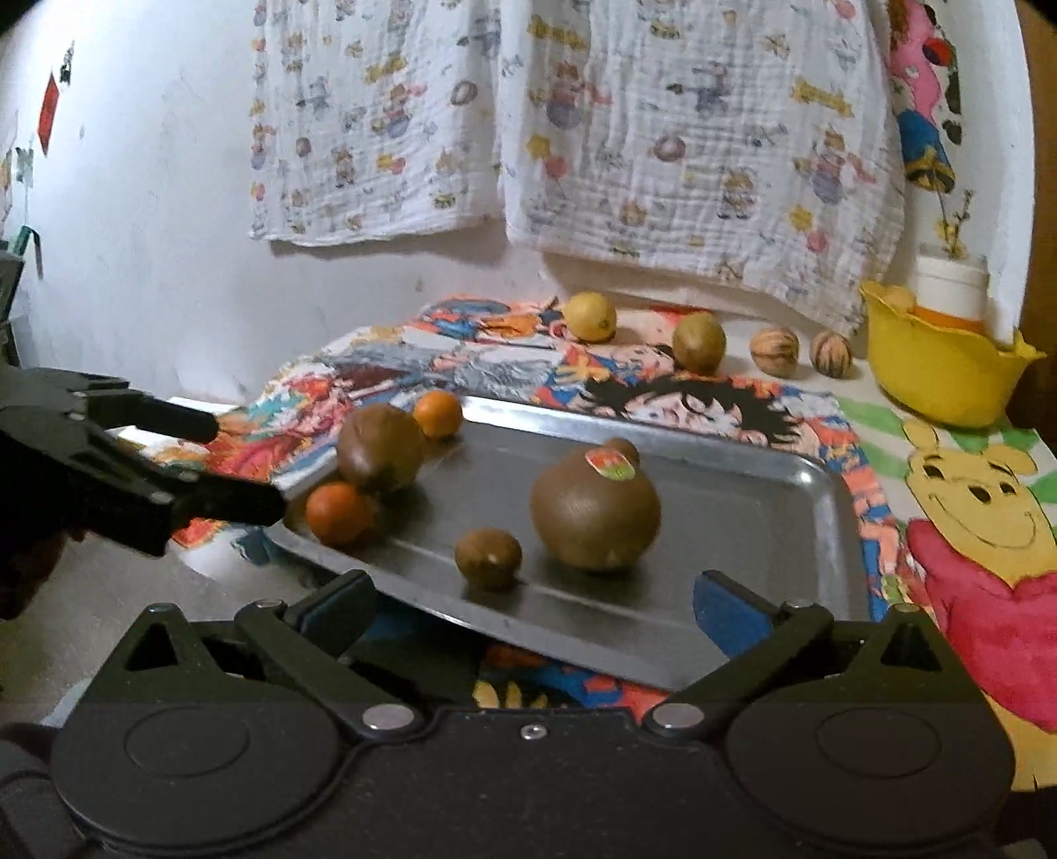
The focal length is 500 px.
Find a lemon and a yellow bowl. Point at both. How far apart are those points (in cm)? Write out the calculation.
Lemon: pixel (590, 318), depth ≈ 50.9 cm
Yellow bowl: pixel (945, 377), depth ≈ 32.1 cm
Gap in the image plane ≈ 31.5 cm
Depth gap = 50.9 - 32.1 = 18.8 cm
Total distance = √(gap in the image plane² + depth gap²) = √(31.5² + 18.8²) = 36.7 cm
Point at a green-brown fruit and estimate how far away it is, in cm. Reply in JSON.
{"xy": [699, 342], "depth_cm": 43.1}
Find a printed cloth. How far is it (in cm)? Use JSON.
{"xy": [595, 133], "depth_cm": 47.2}
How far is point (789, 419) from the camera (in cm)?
37.3
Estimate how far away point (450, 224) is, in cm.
58.7
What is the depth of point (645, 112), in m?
0.448
